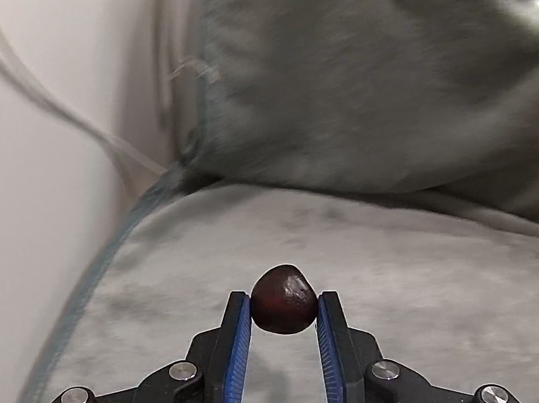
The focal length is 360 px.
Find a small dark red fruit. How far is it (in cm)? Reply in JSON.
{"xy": [282, 295], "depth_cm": 11.6}
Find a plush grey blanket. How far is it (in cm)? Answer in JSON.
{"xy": [452, 84], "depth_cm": 22.0}
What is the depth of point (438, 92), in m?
0.226
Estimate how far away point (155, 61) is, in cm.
26.3
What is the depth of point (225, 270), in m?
0.220
